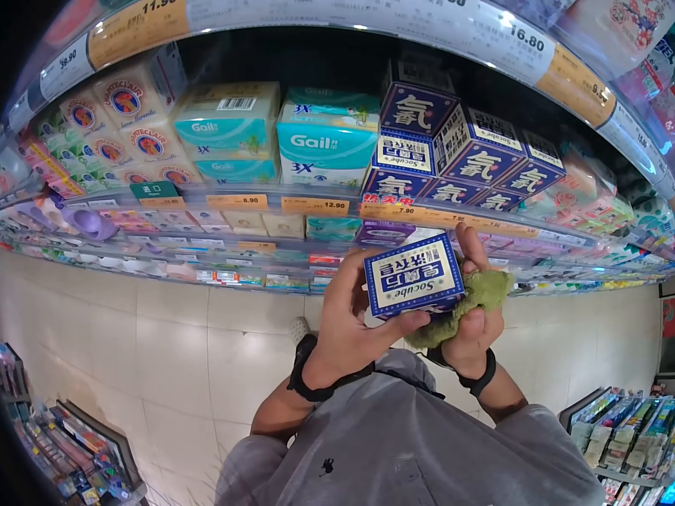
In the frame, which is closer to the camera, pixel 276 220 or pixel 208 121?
pixel 208 121

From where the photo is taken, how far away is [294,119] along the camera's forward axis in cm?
22.0

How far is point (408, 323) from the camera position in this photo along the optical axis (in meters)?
0.207

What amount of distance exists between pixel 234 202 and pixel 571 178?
18.21 inches

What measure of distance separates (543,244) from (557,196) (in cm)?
28.8

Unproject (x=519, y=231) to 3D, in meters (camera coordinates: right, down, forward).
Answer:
(0.310, -0.039, 0.365)

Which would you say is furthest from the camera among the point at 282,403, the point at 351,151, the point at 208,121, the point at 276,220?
the point at 276,220

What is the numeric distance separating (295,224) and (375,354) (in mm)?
318

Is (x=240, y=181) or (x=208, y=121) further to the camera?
(x=240, y=181)

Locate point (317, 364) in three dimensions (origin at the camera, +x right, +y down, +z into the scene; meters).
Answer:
(-0.023, 0.116, 0.253)

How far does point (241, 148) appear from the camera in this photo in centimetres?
23.6

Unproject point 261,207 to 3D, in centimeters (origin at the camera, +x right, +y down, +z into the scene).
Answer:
(-10.5, -6.2, 34.1)

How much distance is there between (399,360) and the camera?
1.660ft

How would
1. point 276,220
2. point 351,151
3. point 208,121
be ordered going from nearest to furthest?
point 208,121, point 351,151, point 276,220

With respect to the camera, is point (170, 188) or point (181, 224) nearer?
point (170, 188)

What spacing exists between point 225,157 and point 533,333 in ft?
8.035

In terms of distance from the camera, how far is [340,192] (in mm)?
328

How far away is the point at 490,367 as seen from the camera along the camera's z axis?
267 mm

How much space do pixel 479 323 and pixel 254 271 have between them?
3.216ft

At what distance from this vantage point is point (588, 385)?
1357mm

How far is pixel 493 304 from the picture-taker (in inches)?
6.71

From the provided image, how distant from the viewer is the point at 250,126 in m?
0.206

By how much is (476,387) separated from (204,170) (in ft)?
1.405
